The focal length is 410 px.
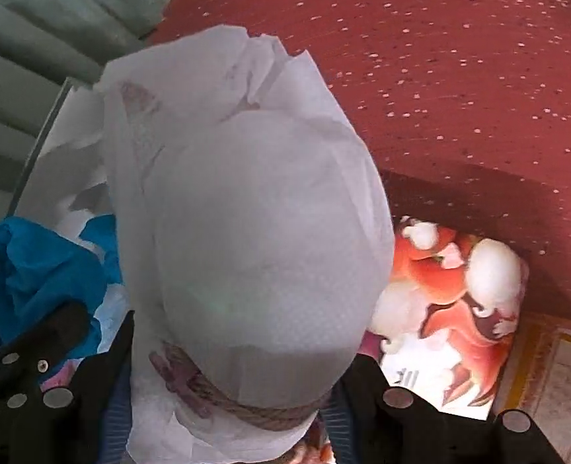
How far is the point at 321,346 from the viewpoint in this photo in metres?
0.081

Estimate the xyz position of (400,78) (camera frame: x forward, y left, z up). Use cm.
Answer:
(28.1, -8.8, 11.1)

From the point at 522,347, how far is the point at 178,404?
0.789 ft

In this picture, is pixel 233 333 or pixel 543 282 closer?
pixel 233 333

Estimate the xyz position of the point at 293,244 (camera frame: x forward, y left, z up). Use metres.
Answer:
(0.077, -0.001, -0.002)

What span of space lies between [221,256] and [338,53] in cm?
26.1

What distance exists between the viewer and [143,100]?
85mm

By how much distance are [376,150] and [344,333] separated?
222 mm

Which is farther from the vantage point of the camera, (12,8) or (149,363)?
(12,8)

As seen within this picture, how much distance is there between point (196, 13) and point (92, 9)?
0.504 meters

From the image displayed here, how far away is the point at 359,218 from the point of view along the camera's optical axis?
82 mm

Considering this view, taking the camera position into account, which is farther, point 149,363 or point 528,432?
point 149,363

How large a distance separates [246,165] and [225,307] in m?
0.028

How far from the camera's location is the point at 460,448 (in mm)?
72

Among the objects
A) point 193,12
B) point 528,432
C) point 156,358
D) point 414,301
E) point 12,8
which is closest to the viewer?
point 528,432

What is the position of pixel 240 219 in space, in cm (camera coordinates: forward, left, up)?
(7.6, 0.8, 0.2)

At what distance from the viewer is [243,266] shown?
3.02 inches

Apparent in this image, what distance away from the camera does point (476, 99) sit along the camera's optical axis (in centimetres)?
26.9

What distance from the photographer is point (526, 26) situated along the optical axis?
0.852ft

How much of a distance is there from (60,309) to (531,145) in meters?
0.311

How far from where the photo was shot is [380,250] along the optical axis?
86 millimetres

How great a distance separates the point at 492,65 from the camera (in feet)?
0.873

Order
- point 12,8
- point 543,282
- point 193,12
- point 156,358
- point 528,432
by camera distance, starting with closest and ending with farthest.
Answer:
point 528,432 < point 156,358 < point 543,282 < point 193,12 < point 12,8
